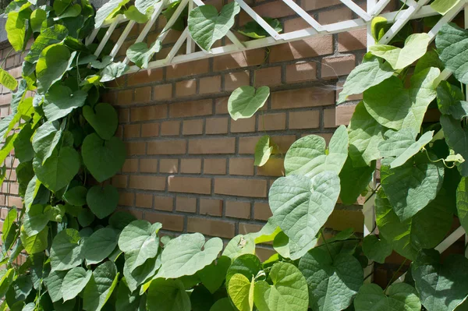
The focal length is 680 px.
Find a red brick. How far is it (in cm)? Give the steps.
Pixel: (302, 49)
Endpoints: (270, 55), (332, 43)
Size in the image = sqrt((332 - 270)**2 + (55 - 43)**2) = 63 px
Physical size ~ 20.9 cm
Distance = focal length * physical size / size in the image = 680 * 20.9 / 63 = 225.6 cm
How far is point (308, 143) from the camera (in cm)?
196.6
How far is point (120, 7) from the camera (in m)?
2.511
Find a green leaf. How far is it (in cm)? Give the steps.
Pixel: (303, 206)
Endpoints: (292, 258), (322, 171)
Size in the image = sqrt((322 - 292)**2 + (258 - 171)**2) = 92 px
Physical size ~ 24.8 cm
Distance = focal length * physical size / size in the image = 680 * 24.8 / 92 = 183.3 cm
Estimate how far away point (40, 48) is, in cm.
269.7
